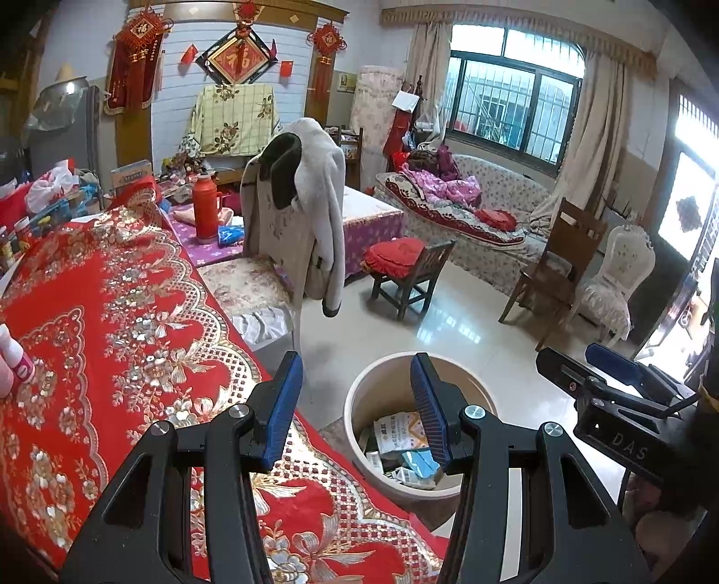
Measured from the camera, the farther of point (356, 60) and point (125, 300) is point (356, 60).
The range from the camera to point (448, 110) is 274.2 centimetres.
The picture puts point (281, 334) at a depth of 89.1 centimetres.
Looking at point (264, 307) and point (507, 103), what sits nearer the lens is point (264, 307).
Relative to the camera, point (517, 451) sits at a depth of 6.6 centimetres.
